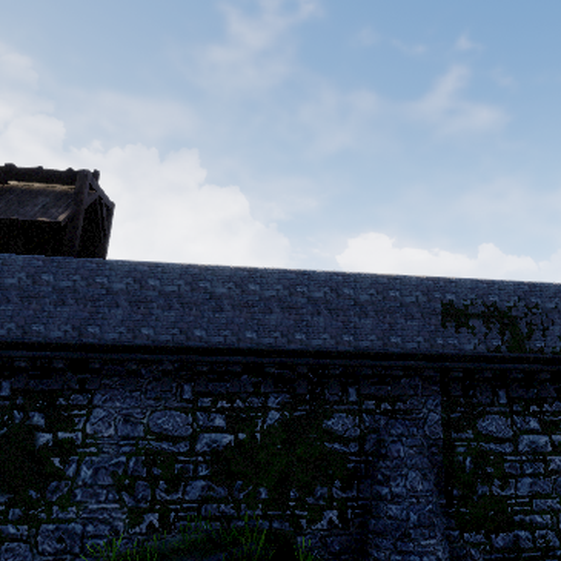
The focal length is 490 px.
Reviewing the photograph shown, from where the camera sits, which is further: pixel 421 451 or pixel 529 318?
pixel 529 318

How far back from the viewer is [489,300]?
51.6 feet

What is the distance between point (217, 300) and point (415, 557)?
9.03 meters

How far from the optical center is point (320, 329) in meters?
15.4

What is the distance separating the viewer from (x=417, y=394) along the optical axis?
610 inches

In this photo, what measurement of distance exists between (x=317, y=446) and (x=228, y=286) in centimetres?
557

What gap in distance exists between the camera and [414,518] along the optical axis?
13478mm

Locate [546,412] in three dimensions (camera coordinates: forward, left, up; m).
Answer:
(15.38, -8.77, -4.37)

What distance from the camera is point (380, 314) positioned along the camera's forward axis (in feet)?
51.1

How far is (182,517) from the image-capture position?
14605 millimetres

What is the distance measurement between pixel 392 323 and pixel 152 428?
7.79 m

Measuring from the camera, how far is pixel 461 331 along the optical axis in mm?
15485

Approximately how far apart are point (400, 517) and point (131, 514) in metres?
7.43

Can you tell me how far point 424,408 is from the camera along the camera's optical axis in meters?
15.4

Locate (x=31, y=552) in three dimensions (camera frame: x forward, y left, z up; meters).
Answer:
(14.38, 6.42, -7.14)

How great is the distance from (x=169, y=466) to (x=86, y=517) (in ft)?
7.86

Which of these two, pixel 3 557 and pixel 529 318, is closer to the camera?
pixel 3 557

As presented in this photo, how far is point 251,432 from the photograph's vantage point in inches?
597

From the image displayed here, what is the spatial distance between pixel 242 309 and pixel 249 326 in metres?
0.58

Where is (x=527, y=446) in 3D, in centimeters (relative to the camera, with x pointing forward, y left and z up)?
(1513, -797, -534)

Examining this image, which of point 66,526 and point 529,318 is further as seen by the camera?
point 529,318
